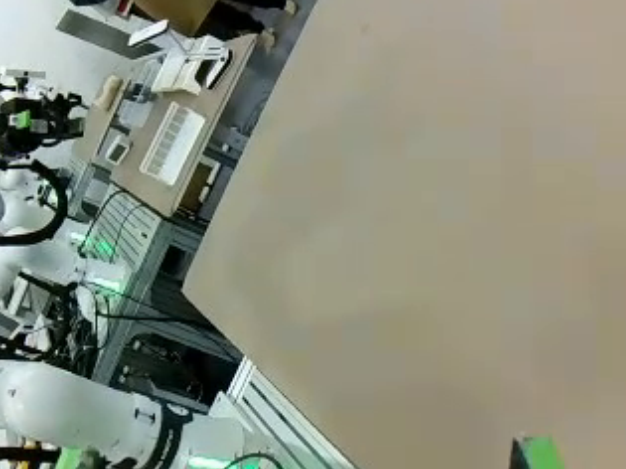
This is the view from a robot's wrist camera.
Can you tell me whether the point at (x=8, y=48) or the point at (x=408, y=140) is closer to the camera?
=> point at (x=408, y=140)
I'd like to know the distance between the point at (x=130, y=223) and the point at (x=225, y=201). In m, please. Digits only.
=> 1.28
Work out how far the point at (x=130, y=223) is from the camera's viewpoint. In m, please. Digits only.
=> 2.42
I need the actual distance from the point at (x=118, y=320) to the point at (x=26, y=138), not the on-screen one. In m, please. Digits only.
=> 1.08
How much is the distance from the point at (x=497, y=128) to the point at (x=408, y=140), in m? Digits only.
=> 0.15
So how far away from us is the point at (x=225, y=201) in this picture, in m? Digits only.
=> 1.24
